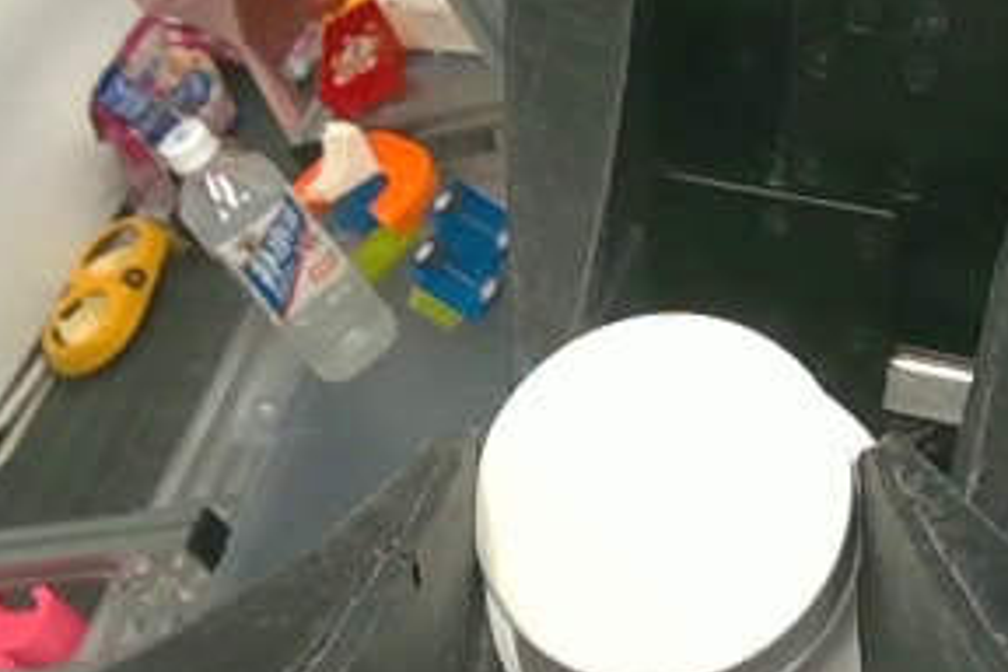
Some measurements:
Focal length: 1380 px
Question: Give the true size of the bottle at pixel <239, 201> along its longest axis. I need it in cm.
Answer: About 19.7 centimeters

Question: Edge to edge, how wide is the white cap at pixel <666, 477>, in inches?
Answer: About 1.5 inches

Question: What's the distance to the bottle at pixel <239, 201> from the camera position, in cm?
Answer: About 83.9 centimeters

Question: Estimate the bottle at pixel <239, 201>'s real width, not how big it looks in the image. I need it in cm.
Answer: About 6.0 centimeters

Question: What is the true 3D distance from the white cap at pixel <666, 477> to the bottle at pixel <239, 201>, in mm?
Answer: About 757 millimeters

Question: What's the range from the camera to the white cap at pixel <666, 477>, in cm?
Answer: About 13.6 centimeters

